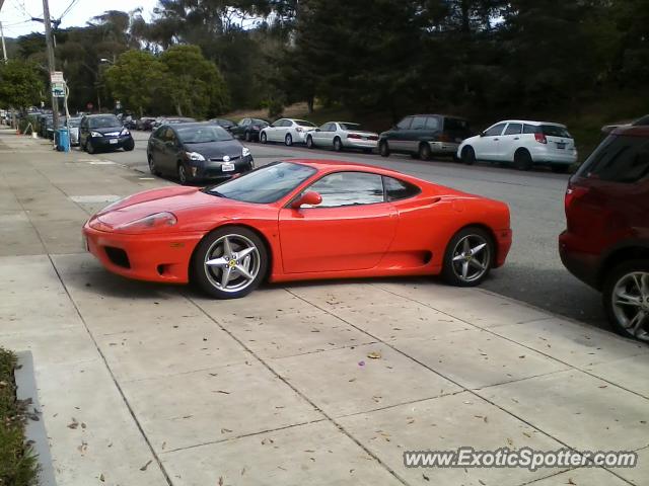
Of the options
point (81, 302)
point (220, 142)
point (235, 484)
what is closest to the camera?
point (235, 484)

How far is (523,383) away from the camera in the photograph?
183 inches

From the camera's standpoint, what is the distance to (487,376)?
4.76 m

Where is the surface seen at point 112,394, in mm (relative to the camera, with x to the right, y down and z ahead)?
(-1297, 925, 4336)

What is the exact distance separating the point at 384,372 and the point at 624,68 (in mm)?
27962

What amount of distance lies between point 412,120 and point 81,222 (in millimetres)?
19657

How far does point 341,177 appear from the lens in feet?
23.3

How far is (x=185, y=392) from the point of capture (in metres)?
4.38

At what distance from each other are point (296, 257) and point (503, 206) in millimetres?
2471

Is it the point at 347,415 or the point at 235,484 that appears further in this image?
the point at 347,415

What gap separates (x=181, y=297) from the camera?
21.2ft

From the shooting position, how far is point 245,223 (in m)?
6.42

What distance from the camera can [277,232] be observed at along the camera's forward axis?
652cm

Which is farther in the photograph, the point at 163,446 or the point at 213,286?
the point at 213,286

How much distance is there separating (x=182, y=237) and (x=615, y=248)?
11.9 ft

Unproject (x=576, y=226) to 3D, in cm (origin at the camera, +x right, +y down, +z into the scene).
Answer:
(219, -15, 618)

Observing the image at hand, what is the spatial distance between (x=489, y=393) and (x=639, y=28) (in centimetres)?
2698

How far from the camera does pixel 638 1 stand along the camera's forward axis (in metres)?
25.7

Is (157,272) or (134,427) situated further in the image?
(157,272)

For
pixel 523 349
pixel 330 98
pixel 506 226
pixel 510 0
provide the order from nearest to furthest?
pixel 523 349
pixel 506 226
pixel 510 0
pixel 330 98

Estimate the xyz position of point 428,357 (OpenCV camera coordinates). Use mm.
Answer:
(742, 822, 5070)

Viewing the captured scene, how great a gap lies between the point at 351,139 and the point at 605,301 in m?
26.4

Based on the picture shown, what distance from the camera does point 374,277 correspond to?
7.43 m
